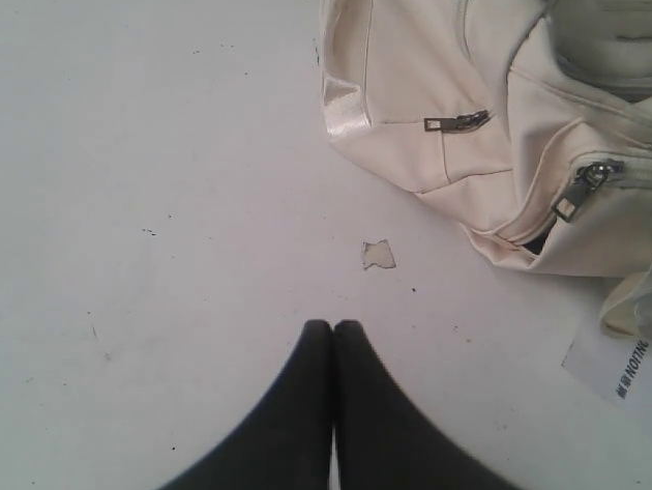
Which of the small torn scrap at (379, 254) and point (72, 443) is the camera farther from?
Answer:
The small torn scrap at (379, 254)
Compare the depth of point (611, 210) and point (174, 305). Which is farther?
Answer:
Point (174, 305)
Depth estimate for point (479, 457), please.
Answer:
254 millimeters
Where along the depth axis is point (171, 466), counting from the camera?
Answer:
233 millimeters
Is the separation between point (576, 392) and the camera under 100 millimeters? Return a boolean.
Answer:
False
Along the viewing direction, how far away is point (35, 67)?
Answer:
386 millimeters
